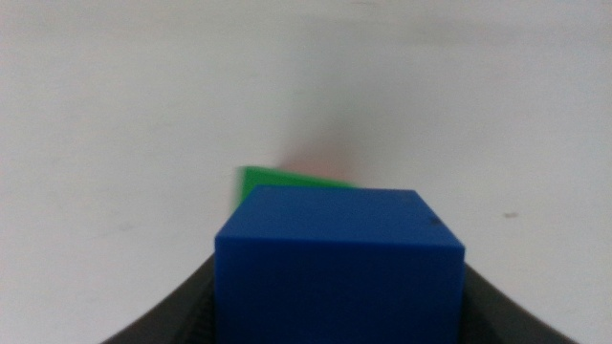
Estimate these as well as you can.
camera depth of the blue cube @ (340, 258) = 9.1 cm.
camera depth of the point at (155, 156) = 27.8 cm.
camera depth of the point at (25, 25) = 28.2 cm.
camera depth of the point at (565, 196) = 27.4 cm.
camera depth of the point at (559, 265) = 27.3 cm.
